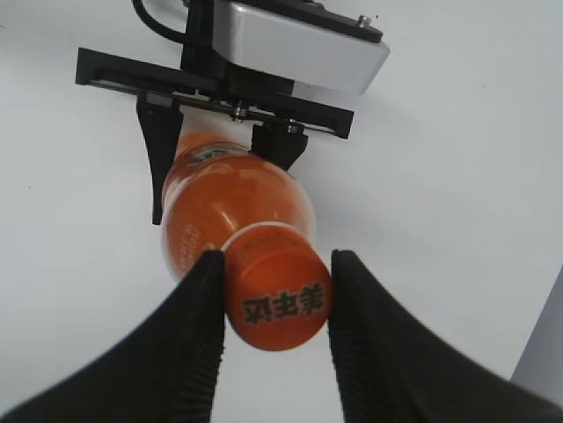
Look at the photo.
How far must the fingertips go to be at the orange cap at 278,286?
Answer: 0.014m.
Should you shift left or right to be lined up with the bottle at 230,200?
A. left
B. right
Answer: A
